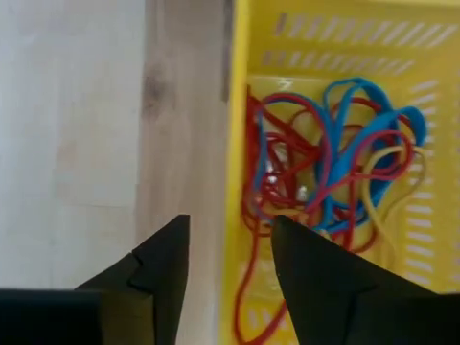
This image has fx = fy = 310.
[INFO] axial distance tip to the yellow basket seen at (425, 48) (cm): 6
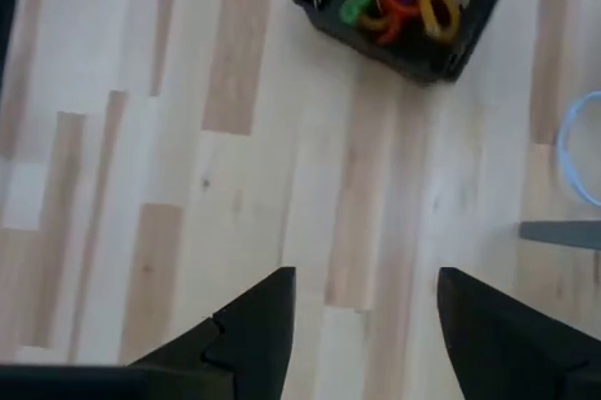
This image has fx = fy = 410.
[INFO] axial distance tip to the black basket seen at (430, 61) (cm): 30
